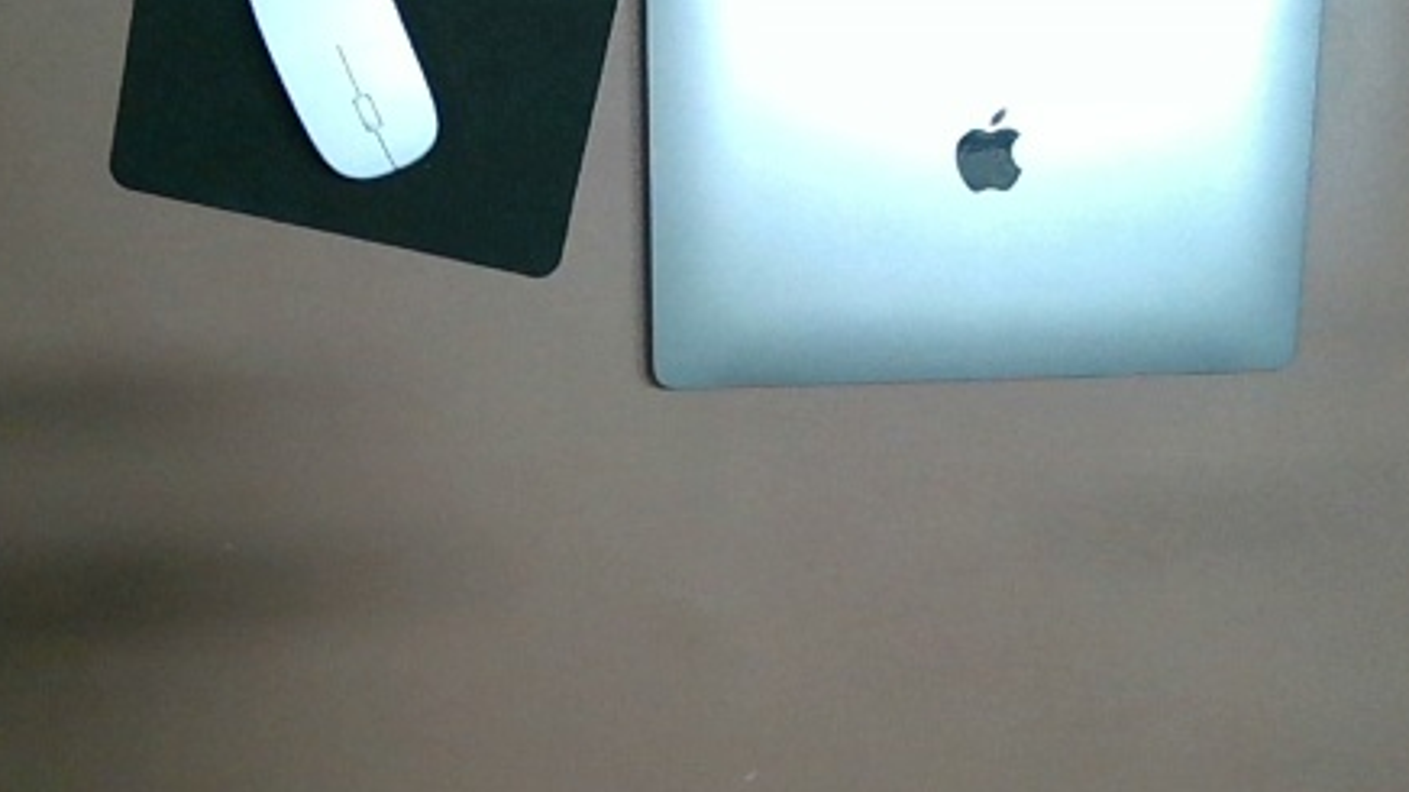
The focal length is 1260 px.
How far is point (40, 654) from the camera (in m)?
0.600
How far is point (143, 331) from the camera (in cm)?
57.2
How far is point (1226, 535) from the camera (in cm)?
60.6
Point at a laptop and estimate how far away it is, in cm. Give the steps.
Position in the image: (971, 140)
Endpoints: (651, 149), (1311, 140)
Span in pixels = sqrt((1311 - 651)**2 + (149 - 140)**2) = 660 px
Real span ~ 30.2 cm
Depth = focal length * real span / span in pixels = 1260 * 30.2 / 660 = 57.7 cm
